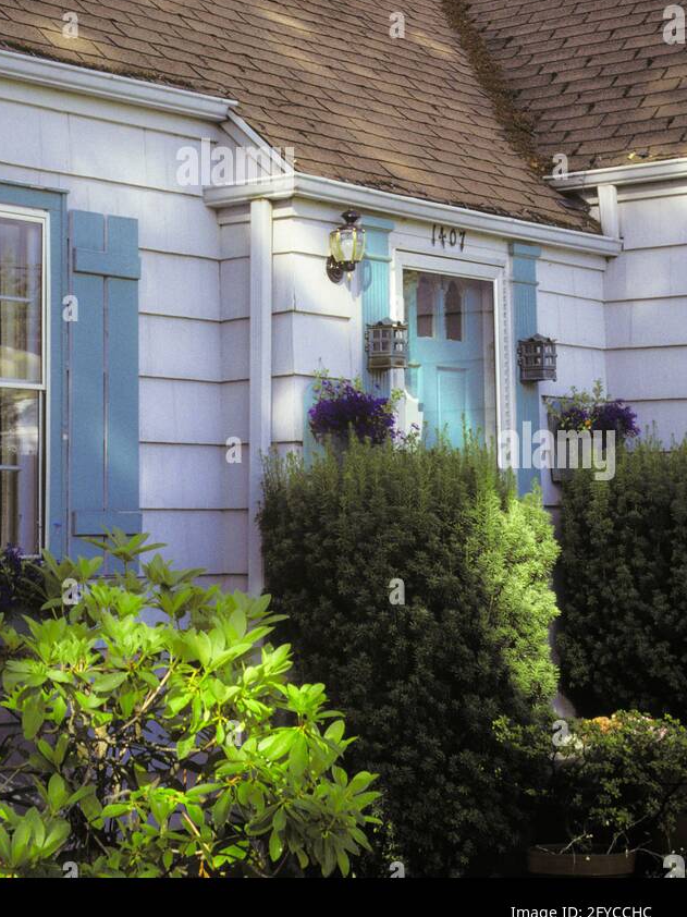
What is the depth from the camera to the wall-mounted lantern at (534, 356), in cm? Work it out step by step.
Edges: (536, 334), (536, 384)
Actual span parallel to the image plane: about 27.6 cm
Span in the image = 384 - 334 = 50 px
Focal length: about 1680 px
Depth = focal length * actual span / span in the image = 1680 * 27.6 / 50 = 927.4 cm
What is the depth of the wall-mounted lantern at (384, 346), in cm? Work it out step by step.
Edges: (387, 318), (387, 371)
Actual span parallel to the image plane: about 25.8 cm
Span in the image = 371 - 318 = 53 px
Depth = focal length * actual span / span in the image = 1680 * 25.8 / 53 = 817.8 cm
